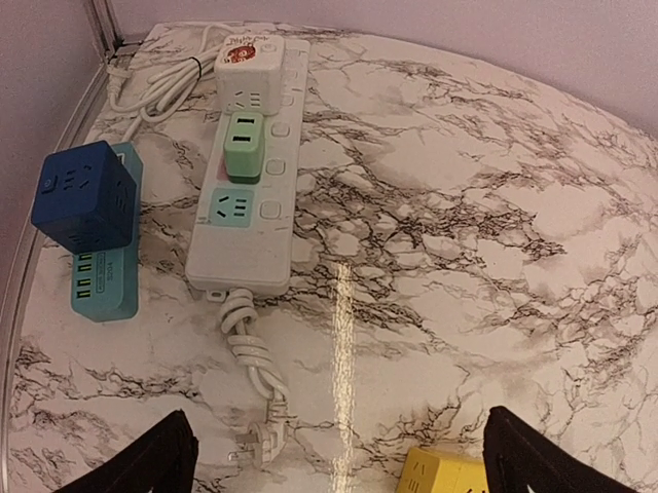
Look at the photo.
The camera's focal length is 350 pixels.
Which direction, right or left, should a viewer glance to move from the yellow cube adapter near (x=430, y=471) over to the green adapter near (x=245, y=139) in this picture? left
Suppose the yellow cube adapter near (x=430, y=471) is moved to where the white power strip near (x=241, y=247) now sits. Which way does it go in the image, left or right? left
If the gripper swept sideways toward the white power strip, which of its sides, right or left, would the gripper reach first, as seen from the camera? right
